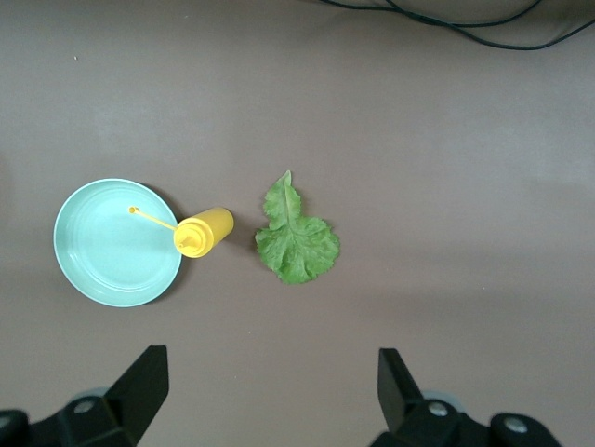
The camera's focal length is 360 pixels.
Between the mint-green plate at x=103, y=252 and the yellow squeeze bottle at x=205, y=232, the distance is 9.8 inches.
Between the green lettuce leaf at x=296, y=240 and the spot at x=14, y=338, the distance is 19.6 inches.
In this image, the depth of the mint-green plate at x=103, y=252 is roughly 22.1 inches.
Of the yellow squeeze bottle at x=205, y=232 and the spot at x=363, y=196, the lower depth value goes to the yellow squeeze bottle at x=205, y=232.
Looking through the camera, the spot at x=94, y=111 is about 21.4 inches away.
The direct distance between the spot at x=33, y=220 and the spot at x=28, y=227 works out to 0.6 inches.
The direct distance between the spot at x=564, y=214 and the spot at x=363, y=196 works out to 12.2 inches.
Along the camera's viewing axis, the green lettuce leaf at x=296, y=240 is 21.8 inches out.
